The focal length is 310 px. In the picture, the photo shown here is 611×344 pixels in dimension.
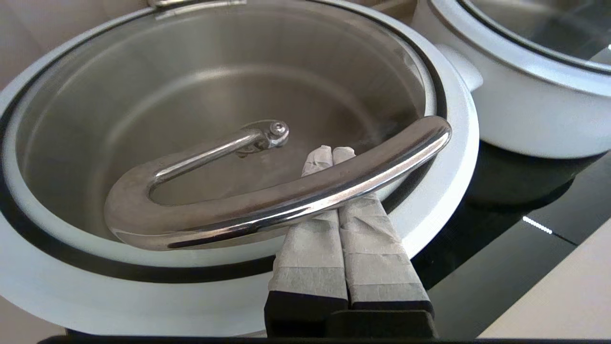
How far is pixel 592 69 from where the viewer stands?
0.980 ft

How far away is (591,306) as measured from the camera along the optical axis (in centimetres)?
29.9

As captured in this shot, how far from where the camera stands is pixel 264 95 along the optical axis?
13.70 inches

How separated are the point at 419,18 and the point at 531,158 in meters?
0.23

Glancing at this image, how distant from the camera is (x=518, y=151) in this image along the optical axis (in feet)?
1.24

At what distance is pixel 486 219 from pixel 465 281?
80 millimetres

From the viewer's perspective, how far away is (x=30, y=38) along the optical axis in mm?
330

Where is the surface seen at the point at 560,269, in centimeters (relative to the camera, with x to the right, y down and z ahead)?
(26.1, 9.6, 31.8)

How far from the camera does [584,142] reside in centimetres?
35.3

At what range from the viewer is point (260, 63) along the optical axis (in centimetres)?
35.2

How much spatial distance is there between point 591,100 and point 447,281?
0.23m

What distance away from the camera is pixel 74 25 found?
13.47 inches

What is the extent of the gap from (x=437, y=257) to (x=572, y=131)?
20.7cm

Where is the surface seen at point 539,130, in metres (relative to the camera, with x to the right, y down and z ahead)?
(0.260, -0.053, 0.346)
